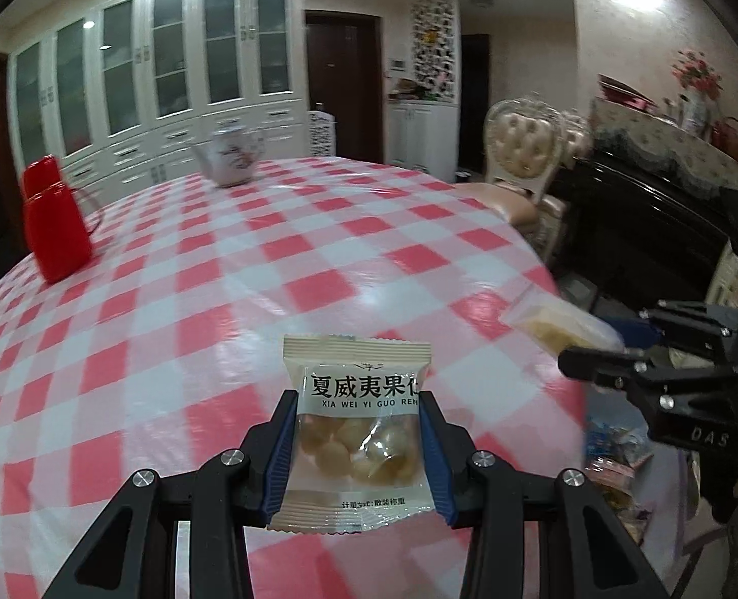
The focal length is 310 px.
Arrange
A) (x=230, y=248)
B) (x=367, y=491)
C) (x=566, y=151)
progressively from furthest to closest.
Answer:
(x=566, y=151) → (x=230, y=248) → (x=367, y=491)

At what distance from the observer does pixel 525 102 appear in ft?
4.520

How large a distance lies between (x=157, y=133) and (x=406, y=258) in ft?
7.335

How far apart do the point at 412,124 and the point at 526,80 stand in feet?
5.186

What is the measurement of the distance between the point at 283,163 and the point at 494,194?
3.768 feet

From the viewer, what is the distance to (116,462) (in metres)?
0.136

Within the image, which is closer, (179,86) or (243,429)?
(243,429)

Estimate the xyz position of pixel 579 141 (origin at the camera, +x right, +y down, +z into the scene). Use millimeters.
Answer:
(1340, -1016, 1461)

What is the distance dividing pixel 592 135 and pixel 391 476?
6.851 feet

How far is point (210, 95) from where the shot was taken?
1.646m

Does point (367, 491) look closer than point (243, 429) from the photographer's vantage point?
Yes

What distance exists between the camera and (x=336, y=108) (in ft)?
9.730

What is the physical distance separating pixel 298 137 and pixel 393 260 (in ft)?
7.495

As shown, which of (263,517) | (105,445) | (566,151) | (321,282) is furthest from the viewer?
(566,151)

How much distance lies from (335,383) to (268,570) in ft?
0.344

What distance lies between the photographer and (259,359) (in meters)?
0.220

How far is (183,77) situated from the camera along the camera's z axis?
4.813 ft

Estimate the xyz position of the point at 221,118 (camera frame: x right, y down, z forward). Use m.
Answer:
(-1.034, -1.309, 1.784)

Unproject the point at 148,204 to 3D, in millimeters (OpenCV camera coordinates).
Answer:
(-567, -256, 638)

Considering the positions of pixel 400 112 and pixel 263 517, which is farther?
pixel 400 112

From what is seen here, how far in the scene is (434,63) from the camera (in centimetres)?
269.6

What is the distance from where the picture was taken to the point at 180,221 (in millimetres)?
486

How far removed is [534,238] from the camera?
1.644 m
